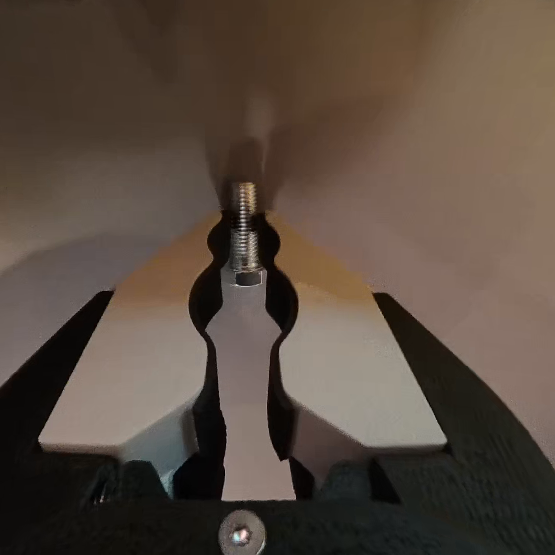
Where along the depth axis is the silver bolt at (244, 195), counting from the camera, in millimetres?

I'd say 142 mm.

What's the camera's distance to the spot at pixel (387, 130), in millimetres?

Maybe 155 mm.

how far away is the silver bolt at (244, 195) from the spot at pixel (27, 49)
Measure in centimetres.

I'd say 8.4 cm.

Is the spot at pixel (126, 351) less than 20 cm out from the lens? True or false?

True.

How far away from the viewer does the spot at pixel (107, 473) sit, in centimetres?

It's roughly 6.2 cm from the lens.

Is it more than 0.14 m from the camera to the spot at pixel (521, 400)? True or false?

True.

